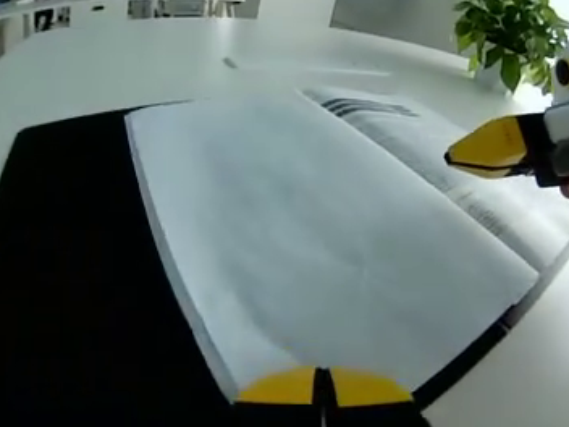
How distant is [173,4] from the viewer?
3.429 metres

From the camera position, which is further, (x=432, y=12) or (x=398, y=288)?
(x=432, y=12)

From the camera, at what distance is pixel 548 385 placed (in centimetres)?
11.8

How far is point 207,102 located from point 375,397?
11.71 inches

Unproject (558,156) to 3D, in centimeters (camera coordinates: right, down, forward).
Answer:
(16.3, -3.5, 15.4)

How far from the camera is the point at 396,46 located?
3.258ft

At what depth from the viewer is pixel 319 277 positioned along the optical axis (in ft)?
0.529

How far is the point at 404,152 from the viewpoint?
268 mm

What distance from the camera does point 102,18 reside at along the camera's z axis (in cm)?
169.8

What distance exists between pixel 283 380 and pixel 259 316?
0.047 meters

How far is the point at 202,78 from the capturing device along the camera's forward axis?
15.26 inches

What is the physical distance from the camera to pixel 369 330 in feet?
0.457

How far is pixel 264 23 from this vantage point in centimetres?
88.3

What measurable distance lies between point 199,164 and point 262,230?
0.253 ft

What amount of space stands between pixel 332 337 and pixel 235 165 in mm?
137

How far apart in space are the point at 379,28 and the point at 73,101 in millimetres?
3397

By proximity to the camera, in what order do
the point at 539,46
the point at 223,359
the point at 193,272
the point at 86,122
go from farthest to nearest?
the point at 539,46 > the point at 86,122 > the point at 193,272 > the point at 223,359

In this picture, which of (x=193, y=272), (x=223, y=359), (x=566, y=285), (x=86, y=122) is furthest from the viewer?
(x=86, y=122)

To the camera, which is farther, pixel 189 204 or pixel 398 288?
pixel 189 204

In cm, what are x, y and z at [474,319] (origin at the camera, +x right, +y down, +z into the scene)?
(9.4, 5.4, 14.6)

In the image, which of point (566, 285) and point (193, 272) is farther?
point (566, 285)

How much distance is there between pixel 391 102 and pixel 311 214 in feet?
0.872

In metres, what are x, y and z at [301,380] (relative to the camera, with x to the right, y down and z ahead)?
(0.004, 0.051, 0.096)
